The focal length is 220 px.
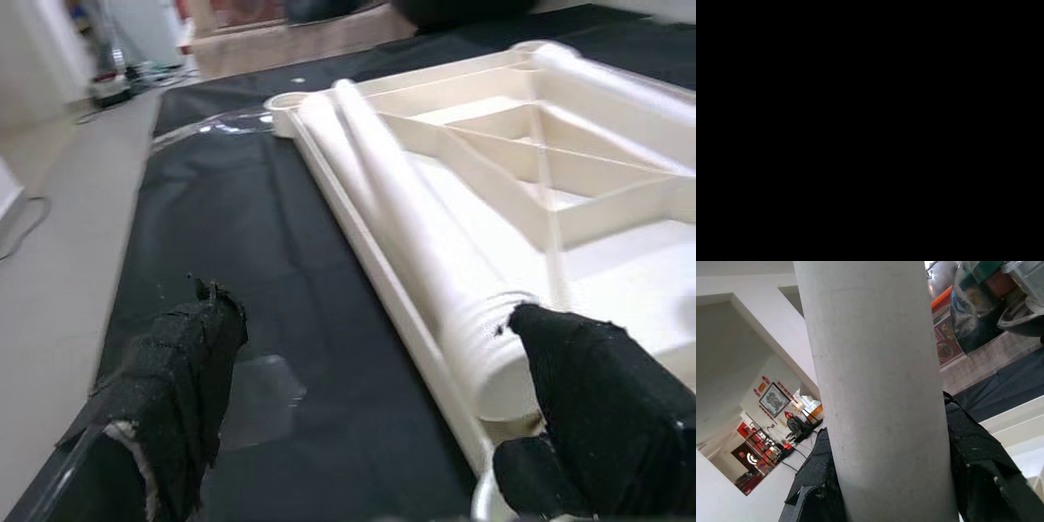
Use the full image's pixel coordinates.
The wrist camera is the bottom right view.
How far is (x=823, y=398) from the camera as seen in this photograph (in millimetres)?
62

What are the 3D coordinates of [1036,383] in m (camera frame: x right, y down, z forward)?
(0.398, -0.009, 0.537)

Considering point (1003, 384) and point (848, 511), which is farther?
point (1003, 384)

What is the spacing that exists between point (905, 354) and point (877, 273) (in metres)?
0.021

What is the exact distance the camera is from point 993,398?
0.591m

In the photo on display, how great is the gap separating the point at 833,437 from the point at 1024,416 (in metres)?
0.421

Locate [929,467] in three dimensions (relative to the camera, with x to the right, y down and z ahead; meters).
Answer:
(0.016, 0.021, 0.059)

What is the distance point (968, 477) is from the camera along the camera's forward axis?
0.057 m

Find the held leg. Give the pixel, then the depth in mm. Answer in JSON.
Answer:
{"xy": [881, 397], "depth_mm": 54}

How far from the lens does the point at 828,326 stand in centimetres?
5.6

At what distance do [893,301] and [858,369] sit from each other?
0.061ft

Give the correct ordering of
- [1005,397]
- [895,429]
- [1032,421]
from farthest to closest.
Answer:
1. [1005,397]
2. [1032,421]
3. [895,429]

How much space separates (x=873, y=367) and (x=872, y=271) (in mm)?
23

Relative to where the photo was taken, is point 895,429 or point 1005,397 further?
point 1005,397

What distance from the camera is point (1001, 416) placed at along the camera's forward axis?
419 mm

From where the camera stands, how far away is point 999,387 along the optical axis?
62.1cm

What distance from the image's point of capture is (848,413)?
56 millimetres

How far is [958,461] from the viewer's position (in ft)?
0.199
